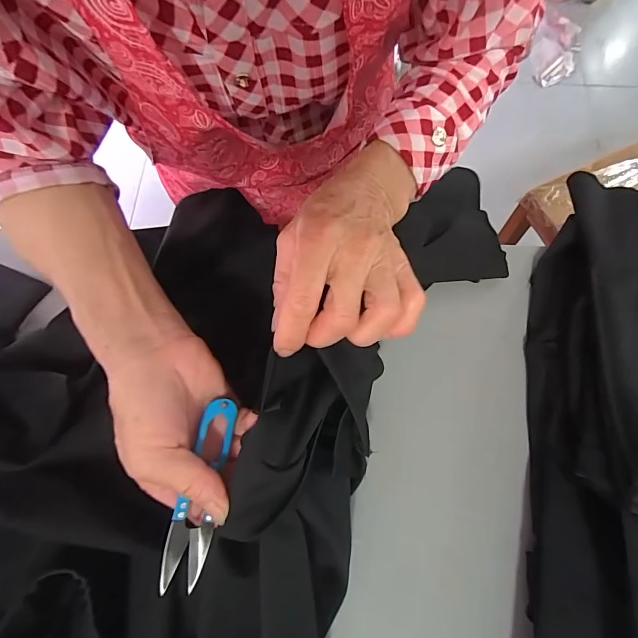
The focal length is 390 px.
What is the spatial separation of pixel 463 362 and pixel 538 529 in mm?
143

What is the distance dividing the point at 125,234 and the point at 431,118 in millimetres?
228

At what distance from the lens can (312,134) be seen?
41.8 centimetres

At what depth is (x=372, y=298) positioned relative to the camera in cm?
20.4

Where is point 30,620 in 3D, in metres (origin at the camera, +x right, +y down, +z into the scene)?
(-0.183, 0.193, 0.268)

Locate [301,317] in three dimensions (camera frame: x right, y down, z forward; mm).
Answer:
(-8, -1, 202)

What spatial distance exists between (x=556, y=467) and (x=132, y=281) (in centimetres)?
32.1

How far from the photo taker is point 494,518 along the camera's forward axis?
0.31 meters

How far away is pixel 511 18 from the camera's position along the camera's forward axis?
0.25m

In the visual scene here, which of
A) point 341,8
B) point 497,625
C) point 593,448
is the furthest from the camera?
point 497,625

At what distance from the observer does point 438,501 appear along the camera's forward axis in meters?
0.33

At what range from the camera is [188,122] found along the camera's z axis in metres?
0.27

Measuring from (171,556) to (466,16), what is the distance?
1.169 ft

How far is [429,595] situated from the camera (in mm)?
303

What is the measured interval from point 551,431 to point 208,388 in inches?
10.04

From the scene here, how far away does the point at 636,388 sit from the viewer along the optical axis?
242 millimetres

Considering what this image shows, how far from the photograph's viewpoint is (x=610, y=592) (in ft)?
0.74

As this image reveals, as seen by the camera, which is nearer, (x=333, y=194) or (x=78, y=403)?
(x=333, y=194)

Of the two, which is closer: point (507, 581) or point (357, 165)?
point (357, 165)

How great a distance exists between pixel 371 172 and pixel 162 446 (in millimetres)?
200

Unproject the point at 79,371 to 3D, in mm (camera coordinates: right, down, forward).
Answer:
(-167, 37, 293)

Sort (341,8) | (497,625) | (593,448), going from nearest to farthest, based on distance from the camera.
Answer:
(341,8), (593,448), (497,625)

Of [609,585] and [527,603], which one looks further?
[527,603]
